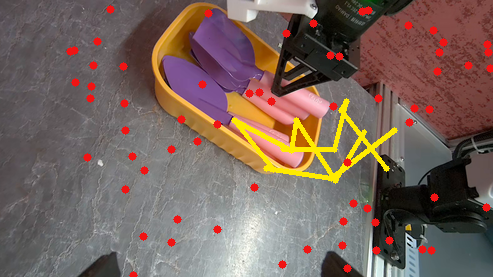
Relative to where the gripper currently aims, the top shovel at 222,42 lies 0.3 inches right and 2.9 inches up.
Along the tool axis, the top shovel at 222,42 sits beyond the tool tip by 9.7 inches.
